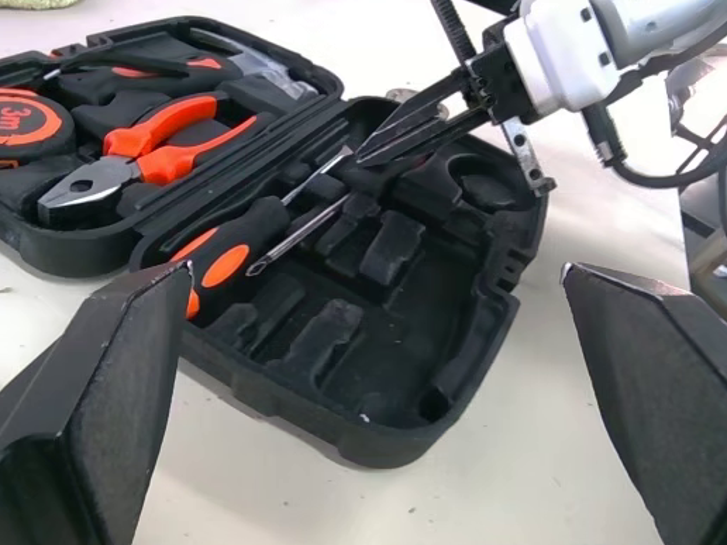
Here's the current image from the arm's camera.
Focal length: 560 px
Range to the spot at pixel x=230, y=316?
Around 20.0 cm.
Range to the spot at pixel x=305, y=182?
Around 28.7 cm.
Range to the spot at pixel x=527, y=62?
Around 24.8 cm.
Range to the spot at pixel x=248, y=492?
Around 17.4 cm.
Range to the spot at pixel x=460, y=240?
Around 29.1 cm.
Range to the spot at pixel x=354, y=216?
Around 27.2 cm.
